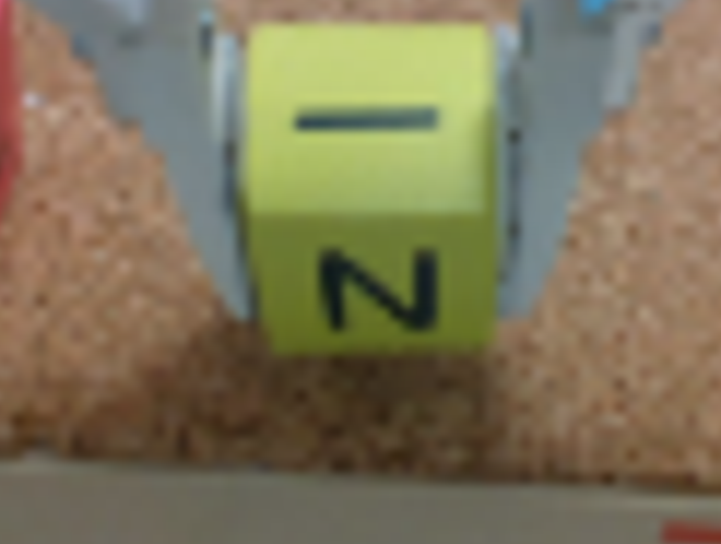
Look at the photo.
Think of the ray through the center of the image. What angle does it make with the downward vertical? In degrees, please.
46

